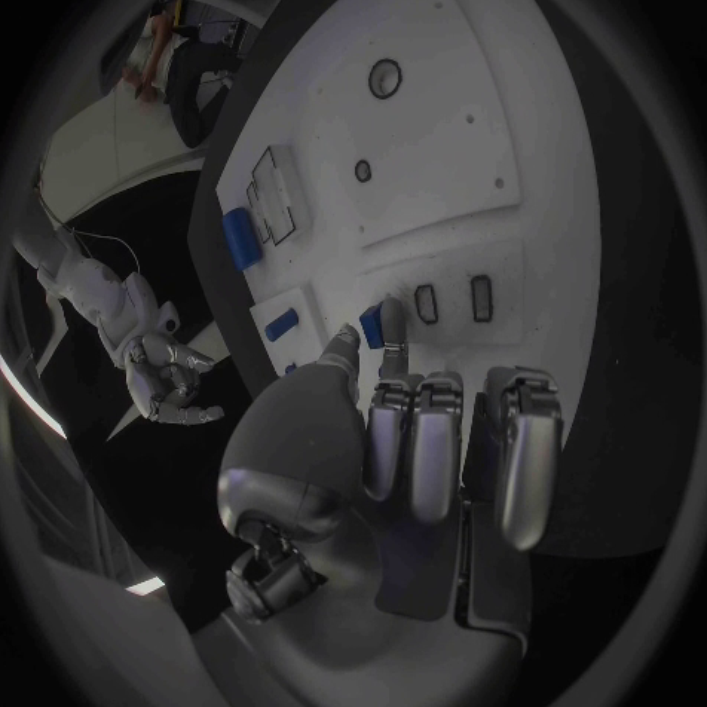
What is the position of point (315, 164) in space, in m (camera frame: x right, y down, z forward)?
(-0.032, -0.125, 0.138)

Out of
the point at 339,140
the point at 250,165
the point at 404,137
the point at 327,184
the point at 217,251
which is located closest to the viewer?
the point at 404,137

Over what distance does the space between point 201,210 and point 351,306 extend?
40.0cm

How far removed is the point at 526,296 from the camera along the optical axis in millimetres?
94

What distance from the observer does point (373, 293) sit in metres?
0.15

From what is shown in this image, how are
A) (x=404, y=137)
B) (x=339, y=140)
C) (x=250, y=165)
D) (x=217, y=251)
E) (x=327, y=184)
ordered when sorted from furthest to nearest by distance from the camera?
(x=217, y=251) > (x=250, y=165) > (x=327, y=184) > (x=339, y=140) > (x=404, y=137)

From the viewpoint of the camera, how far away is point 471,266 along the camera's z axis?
0.337ft

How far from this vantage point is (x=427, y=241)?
0.394 ft

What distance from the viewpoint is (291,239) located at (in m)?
0.19

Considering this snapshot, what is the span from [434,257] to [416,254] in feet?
0.06

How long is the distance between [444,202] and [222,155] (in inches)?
12.67

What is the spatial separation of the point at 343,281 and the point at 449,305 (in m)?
0.09

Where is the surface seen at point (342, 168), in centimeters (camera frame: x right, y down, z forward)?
(-0.8, -10.5, 12.1)

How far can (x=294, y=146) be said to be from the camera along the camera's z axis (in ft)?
0.46

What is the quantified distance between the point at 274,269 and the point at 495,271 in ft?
0.76

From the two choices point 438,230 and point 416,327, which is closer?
point 438,230

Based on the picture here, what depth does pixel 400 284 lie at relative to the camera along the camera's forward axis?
13.7 centimetres

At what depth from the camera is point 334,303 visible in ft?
0.65

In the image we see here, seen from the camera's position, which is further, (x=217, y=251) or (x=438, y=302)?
(x=217, y=251)

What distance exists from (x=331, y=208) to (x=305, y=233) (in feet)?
0.13

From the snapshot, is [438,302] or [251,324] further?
[251,324]

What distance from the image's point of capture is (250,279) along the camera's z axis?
0.916 feet

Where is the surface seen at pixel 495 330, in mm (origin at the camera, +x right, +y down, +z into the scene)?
(90, -12, 109)
